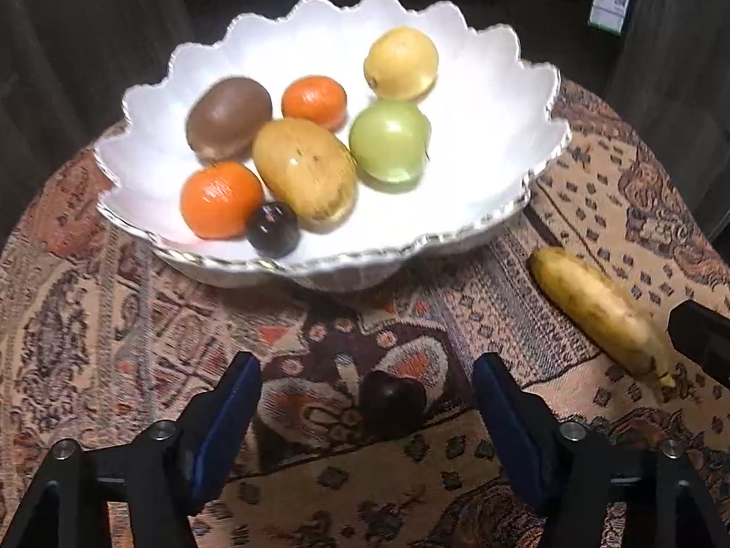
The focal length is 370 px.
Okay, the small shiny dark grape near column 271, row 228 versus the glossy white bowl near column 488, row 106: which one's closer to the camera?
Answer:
The small shiny dark grape.
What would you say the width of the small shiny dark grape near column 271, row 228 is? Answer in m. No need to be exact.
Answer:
~0.03 meters.
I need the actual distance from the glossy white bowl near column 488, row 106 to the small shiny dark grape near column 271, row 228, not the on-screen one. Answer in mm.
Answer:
~166 millimeters.
